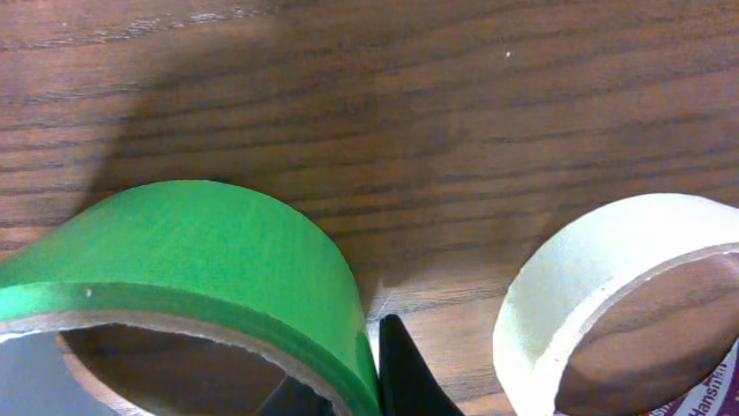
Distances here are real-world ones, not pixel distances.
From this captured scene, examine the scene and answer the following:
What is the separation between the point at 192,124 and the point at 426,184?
6.3 cm

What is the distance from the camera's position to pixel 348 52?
0.298ft

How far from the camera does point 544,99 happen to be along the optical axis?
0.098 metres

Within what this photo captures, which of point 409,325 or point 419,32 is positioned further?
point 409,325

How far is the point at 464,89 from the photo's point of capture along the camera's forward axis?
95mm

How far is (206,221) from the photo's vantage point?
7.5 cm

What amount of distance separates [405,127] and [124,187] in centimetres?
7.5

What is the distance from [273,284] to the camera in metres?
0.066

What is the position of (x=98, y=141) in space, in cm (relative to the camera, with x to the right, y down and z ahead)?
(-6.7, -1.6, 9.4)

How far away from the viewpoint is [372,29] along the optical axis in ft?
0.294

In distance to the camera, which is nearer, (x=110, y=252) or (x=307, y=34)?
(x=110, y=252)

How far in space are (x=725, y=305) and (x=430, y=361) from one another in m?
0.099

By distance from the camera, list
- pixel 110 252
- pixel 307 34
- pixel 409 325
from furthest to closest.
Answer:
pixel 409 325 > pixel 307 34 > pixel 110 252

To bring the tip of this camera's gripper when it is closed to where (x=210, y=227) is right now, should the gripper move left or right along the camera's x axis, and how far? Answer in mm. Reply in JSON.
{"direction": "left", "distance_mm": 30}

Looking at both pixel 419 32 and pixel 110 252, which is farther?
pixel 419 32

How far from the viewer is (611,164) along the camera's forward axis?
10.4 cm

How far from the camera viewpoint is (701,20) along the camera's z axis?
0.094 meters

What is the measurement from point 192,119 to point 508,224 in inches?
3.54

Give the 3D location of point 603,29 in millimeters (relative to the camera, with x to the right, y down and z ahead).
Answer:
(60, -44, 93)

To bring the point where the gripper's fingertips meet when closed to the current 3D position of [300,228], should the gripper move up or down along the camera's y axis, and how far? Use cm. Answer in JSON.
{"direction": "up", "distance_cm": 2.9}

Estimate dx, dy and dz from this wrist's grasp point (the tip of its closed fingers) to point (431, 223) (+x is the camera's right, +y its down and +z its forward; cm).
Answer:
(1.9, -3.0, 1.1)

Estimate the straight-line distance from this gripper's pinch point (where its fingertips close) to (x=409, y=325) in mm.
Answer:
25

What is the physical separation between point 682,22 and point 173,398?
0.590 feet

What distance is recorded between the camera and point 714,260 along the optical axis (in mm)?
116

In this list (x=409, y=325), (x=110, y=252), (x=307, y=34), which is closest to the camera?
(x=110, y=252)

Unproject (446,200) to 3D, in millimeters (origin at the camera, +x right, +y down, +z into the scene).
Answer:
(22, -2, 104)

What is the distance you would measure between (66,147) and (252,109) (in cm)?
4.8
